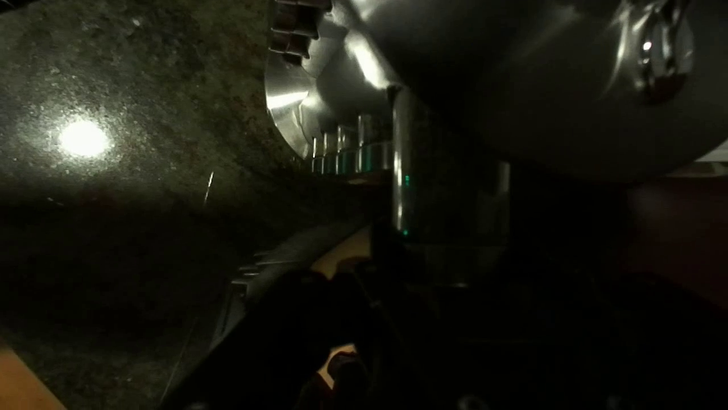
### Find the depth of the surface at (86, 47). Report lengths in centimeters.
~37.7 cm

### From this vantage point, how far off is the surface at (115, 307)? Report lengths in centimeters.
~40.1 cm

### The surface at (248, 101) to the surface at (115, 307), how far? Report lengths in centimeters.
~23.7 cm

